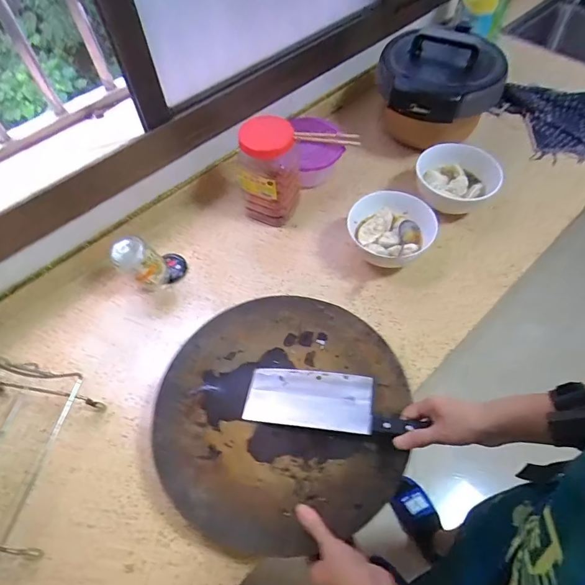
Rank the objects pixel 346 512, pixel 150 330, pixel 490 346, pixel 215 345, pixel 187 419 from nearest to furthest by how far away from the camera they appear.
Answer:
pixel 346 512 < pixel 187 419 < pixel 215 345 < pixel 150 330 < pixel 490 346

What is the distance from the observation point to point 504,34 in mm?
1258

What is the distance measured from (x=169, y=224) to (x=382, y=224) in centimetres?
43.3

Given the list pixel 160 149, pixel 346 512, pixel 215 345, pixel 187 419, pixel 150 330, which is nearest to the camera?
pixel 346 512

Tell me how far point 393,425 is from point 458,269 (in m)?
0.367

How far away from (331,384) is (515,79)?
3.336 feet

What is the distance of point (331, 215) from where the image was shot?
2.873 feet

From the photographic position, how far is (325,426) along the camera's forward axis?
22.59 inches

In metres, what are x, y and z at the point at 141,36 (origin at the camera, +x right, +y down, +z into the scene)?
(-0.232, -0.392, 0.637)

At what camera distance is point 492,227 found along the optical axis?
2.802 feet

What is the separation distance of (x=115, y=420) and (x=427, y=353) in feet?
1.694

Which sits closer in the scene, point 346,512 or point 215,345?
point 346,512

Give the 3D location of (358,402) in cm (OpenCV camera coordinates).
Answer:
(9.3, 15.6, 59.0)

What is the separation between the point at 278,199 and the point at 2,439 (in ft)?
2.011

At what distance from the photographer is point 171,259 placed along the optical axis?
805 millimetres

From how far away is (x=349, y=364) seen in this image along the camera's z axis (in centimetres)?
64.9

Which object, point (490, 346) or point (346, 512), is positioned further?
point (490, 346)

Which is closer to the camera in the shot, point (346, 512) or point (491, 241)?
point (346, 512)

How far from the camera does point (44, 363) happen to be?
71.2 cm

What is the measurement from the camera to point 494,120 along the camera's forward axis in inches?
40.14

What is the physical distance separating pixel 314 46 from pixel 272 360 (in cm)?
73.2

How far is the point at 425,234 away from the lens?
0.761 meters

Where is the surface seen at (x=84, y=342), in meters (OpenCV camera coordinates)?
(-0.364, 0.088, 0.728)
